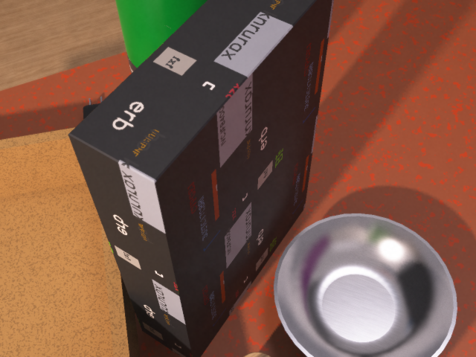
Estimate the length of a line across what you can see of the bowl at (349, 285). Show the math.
Real span ≈ 15.2 cm
Edges: (274, 285), (453, 285)
Span in pixels = 453 − 274 = 179 px
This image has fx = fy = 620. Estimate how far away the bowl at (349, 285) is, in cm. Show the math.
Distance = focal length × real span ÷ span in pixels = 620 × 15.2 ÷ 179 = 52.6 cm
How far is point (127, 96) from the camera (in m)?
0.333
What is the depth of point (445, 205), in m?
0.614
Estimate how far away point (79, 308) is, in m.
0.553
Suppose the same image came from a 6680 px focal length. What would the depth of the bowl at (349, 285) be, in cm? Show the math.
Distance = focal length × real span ÷ span in pixels = 6680 × 15.2 ÷ 179 = 567.2 cm
